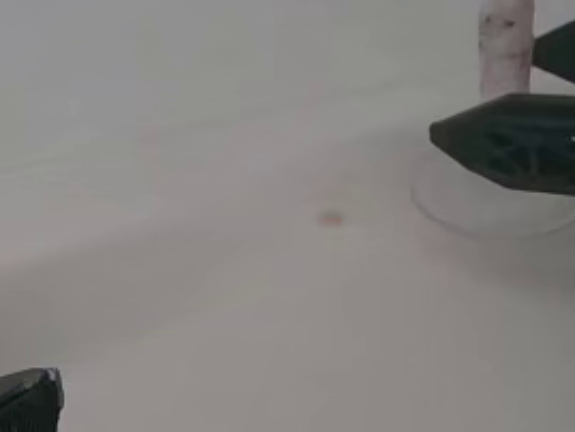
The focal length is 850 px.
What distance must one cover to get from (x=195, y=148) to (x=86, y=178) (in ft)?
0.159

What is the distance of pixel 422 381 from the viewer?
240 millimetres

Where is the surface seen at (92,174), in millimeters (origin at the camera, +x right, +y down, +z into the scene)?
(-82, -17, 359)

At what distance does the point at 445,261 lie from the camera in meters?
0.287

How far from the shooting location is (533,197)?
31.6 cm

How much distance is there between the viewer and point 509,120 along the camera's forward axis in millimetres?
257

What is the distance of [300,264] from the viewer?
294 millimetres

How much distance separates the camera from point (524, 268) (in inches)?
11.00

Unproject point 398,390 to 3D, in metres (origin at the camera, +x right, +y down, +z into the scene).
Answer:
(0.032, 0.050, 0.238)

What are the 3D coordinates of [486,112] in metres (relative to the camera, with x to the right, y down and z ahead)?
(0.061, -0.031, 0.265)

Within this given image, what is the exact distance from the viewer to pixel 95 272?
29.8cm

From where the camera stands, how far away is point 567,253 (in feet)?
0.932

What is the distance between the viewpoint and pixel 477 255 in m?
0.288
